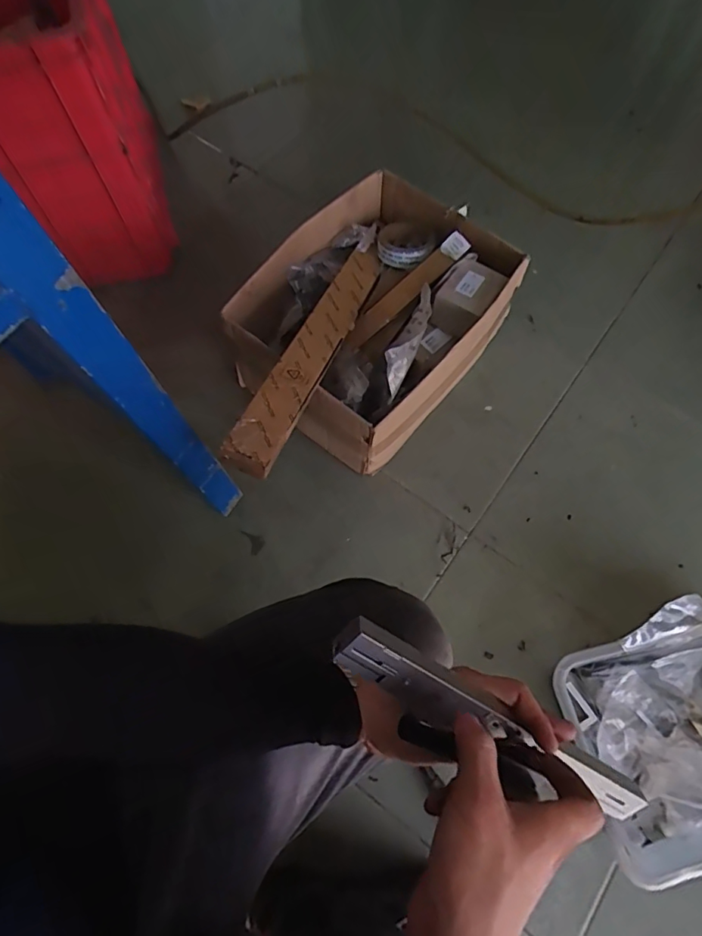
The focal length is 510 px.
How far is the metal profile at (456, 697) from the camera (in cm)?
38.2
